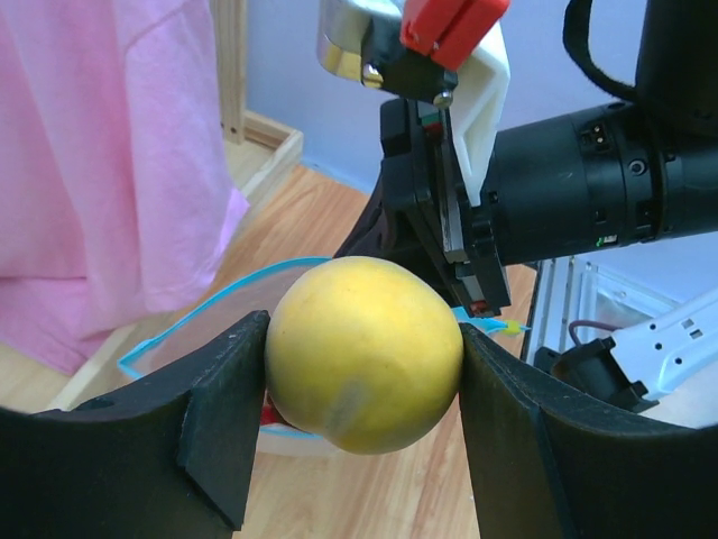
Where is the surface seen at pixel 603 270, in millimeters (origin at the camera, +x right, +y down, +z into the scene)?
(393, -6, 721)

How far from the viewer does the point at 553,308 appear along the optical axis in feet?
2.106

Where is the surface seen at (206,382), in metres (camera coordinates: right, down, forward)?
(-0.032, 0.022, 0.088)

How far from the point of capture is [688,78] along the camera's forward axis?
0.399 ft

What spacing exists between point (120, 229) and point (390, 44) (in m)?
0.289

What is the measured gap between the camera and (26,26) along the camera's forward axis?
0.226 meters

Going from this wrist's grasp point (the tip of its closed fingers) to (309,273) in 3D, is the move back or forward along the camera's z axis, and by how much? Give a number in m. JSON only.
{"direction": "back", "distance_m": 0.024}

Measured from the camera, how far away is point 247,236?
1.972ft

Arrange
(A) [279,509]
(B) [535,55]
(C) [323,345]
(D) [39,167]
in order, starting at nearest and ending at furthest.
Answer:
(C) [323,345], (D) [39,167], (A) [279,509], (B) [535,55]

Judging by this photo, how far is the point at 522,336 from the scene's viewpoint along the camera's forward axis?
1.961 ft

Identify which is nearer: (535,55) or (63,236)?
(63,236)

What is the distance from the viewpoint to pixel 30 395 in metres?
0.417

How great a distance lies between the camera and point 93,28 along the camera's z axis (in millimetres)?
230

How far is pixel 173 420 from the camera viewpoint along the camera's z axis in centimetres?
7.2

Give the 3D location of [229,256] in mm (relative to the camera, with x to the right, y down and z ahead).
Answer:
(-179, -22, 574)

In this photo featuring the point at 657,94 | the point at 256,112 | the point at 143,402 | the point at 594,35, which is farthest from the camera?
the point at 256,112

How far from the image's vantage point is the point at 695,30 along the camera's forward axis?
116mm

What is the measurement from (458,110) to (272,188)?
1.804ft

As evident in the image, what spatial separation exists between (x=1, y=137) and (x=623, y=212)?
38.9cm

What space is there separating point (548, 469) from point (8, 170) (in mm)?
412

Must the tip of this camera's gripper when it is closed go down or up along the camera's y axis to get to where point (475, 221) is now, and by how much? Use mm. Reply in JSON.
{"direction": "up", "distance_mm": 36}

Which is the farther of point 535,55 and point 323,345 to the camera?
point 535,55

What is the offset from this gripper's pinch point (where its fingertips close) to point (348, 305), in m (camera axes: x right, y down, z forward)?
(-0.004, -0.010, -0.038)

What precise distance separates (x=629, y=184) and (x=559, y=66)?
47.2 cm

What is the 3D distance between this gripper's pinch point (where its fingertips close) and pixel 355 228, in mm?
87

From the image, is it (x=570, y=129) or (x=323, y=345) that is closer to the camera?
(x=323, y=345)

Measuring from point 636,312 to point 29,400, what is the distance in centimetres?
79.6
